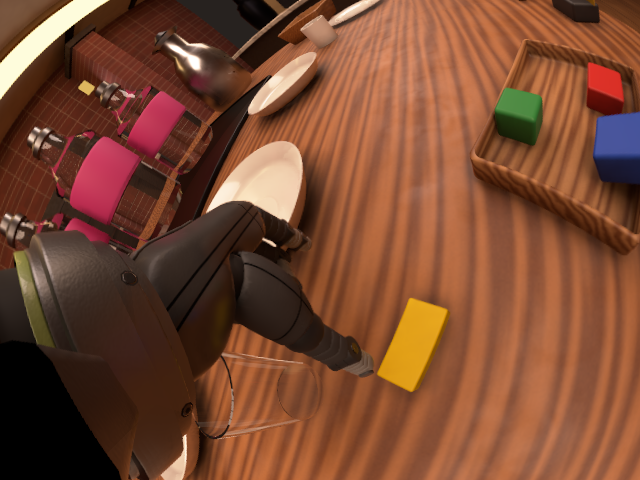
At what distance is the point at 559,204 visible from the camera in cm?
10.5

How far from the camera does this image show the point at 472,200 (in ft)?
0.550

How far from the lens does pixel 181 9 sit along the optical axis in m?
2.416

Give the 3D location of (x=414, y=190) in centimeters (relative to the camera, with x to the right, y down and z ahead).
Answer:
(8.6, -4.5, 20.7)

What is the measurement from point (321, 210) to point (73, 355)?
267 mm

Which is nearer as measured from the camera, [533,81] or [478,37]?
[533,81]

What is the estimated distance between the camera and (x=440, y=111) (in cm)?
22.0

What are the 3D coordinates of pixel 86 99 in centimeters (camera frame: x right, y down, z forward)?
(-294.1, -177.0, 165.8)

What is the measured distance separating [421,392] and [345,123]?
1.082ft

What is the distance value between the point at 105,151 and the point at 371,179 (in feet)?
2.621

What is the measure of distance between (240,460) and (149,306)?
0.299 meters

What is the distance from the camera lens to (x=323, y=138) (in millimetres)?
336

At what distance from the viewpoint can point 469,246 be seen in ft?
0.516

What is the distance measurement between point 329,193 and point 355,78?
253mm

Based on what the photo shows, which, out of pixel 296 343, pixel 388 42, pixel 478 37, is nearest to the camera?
pixel 296 343

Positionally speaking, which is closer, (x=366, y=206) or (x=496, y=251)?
(x=496, y=251)

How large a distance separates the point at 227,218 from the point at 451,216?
6.54 inches

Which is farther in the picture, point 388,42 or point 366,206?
point 388,42

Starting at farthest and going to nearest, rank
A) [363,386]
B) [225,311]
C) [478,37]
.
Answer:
1. [478,37]
2. [363,386]
3. [225,311]

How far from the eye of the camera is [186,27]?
2.589 meters

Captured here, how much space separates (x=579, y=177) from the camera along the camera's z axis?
0.104m

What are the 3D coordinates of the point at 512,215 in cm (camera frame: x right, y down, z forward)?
(14.4, -1.8, 14.2)

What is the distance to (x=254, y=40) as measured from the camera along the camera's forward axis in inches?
75.85
